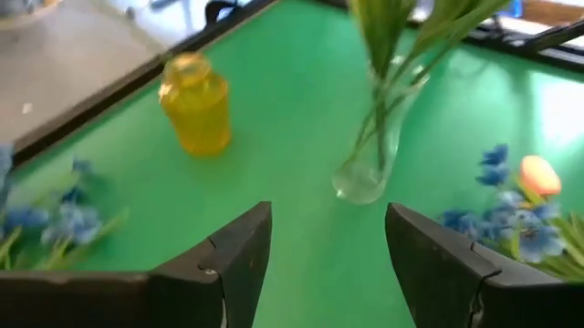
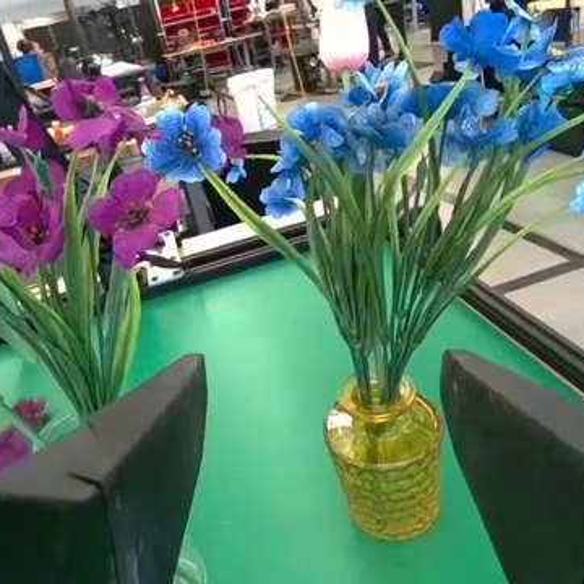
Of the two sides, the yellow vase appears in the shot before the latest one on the left.
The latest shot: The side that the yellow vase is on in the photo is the right.
